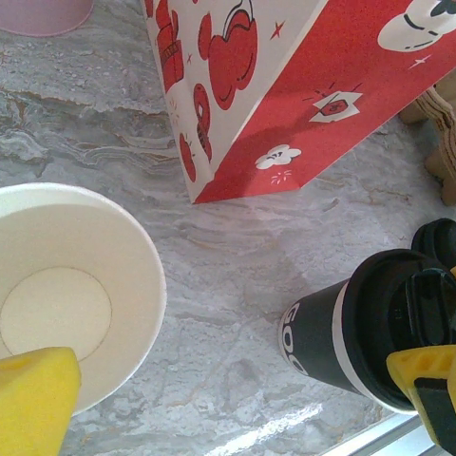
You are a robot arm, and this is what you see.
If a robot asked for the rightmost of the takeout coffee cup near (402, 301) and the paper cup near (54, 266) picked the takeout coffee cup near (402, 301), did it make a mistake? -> No.
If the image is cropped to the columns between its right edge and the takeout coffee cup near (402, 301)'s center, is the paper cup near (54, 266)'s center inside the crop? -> No.
